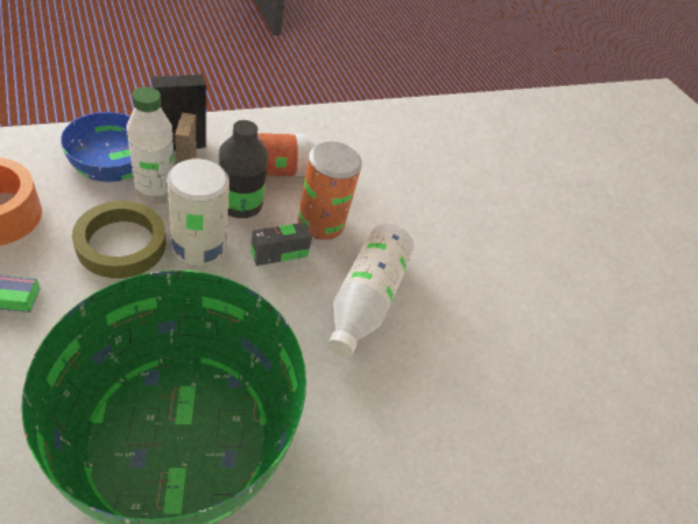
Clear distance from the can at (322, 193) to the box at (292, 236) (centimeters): 1.3
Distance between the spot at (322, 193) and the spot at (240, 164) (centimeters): 10.6
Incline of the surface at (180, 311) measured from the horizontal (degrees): 81
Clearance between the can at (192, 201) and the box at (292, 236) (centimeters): 3.1
